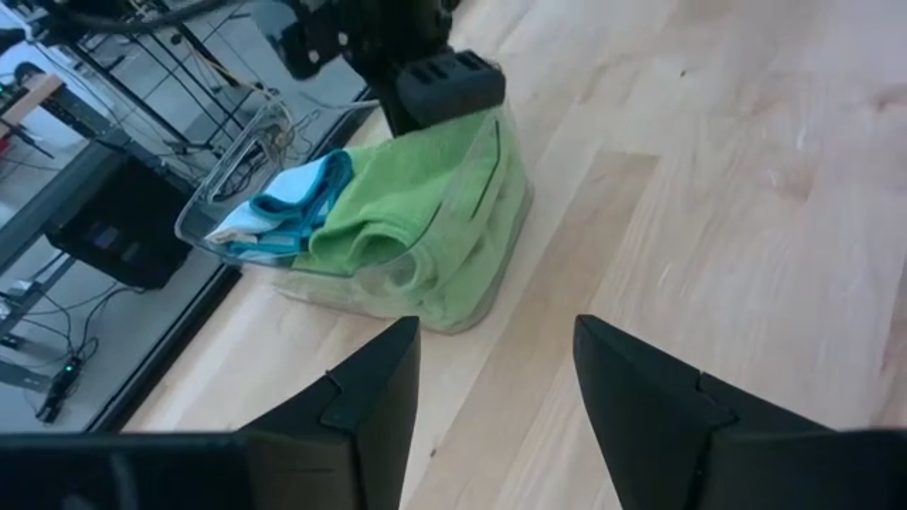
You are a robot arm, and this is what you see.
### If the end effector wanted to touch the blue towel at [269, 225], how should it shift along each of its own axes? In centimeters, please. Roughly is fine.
Move 15 cm left, 4 cm down and 23 cm forward.

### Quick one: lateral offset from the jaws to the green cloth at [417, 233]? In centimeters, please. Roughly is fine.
Approximately 3 cm left.

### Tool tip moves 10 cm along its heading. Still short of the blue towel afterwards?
yes

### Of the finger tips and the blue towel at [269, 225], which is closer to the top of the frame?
The blue towel at [269, 225] is nearer the top of the frame than the finger tips.

